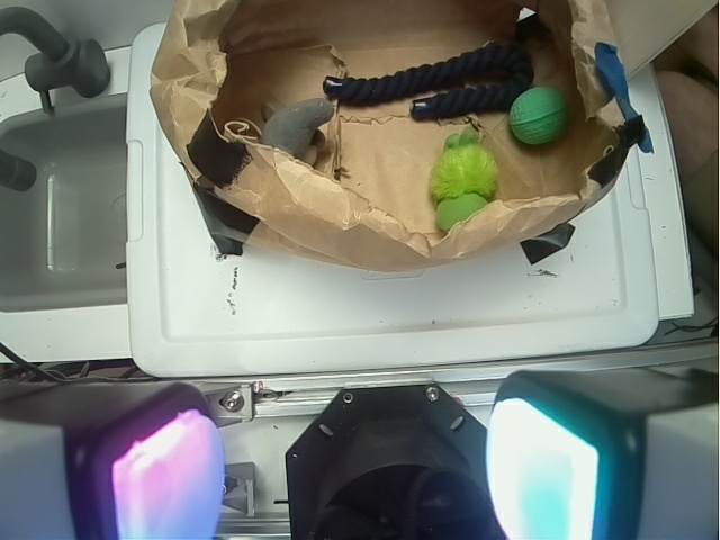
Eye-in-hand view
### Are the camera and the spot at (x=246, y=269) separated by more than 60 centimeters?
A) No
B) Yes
A) No

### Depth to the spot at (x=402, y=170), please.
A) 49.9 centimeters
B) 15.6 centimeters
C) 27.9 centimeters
C) 27.9 centimeters

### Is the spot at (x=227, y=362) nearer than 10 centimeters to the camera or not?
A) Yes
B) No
B) No

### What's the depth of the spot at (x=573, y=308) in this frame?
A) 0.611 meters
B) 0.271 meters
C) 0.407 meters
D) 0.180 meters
B) 0.271 meters

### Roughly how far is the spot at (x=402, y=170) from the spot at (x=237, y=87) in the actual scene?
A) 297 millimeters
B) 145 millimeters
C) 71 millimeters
B) 145 millimeters

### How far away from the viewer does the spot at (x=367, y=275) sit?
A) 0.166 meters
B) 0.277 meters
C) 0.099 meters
B) 0.277 meters

